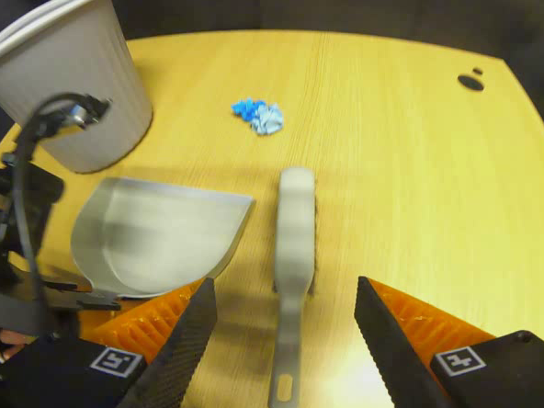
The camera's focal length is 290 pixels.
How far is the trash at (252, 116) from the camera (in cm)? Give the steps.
Physical span ≈ 7.0 cm
Opposite edges: (234, 114), (283, 120)
Span in the image = √((283 − 234)² + (120 − 114)²) = 49 px
Distance = focal length × physical span / span in the image = 290 × 7.0 / 49 = 41.4 cm
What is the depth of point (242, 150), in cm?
36.9
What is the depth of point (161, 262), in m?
0.286
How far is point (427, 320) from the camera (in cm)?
9.2
